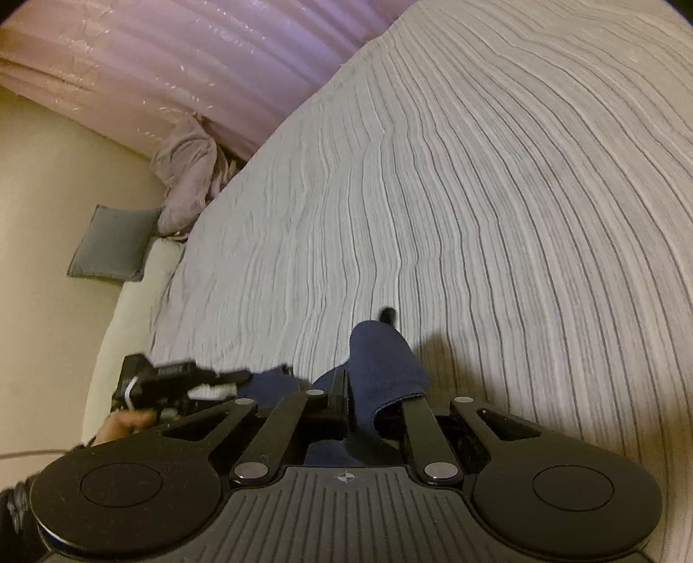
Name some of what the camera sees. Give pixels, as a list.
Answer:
- navy blue cloth garment [381,364]
- grey striped bed [477,217]

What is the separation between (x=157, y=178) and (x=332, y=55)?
1235 mm

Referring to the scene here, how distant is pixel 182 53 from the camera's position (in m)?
1.029

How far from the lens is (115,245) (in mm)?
1258

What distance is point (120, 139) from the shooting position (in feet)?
4.599

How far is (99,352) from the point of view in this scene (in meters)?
1.115

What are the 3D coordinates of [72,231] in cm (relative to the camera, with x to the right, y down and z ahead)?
(-137.1, -35.0, 116.0)

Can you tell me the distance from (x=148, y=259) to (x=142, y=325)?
0.331m

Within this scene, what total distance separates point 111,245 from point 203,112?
0.815 meters

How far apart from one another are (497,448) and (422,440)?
0.018 metres

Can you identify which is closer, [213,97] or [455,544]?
[455,544]

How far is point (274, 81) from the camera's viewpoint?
1.237 m

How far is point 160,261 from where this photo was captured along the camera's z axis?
133.1cm

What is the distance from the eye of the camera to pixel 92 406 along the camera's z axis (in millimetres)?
983

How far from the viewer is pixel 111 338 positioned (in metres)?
1.119

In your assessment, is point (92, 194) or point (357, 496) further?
point (92, 194)

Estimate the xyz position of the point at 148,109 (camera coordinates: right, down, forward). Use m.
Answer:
(-1.055, -1.031, 1.266)
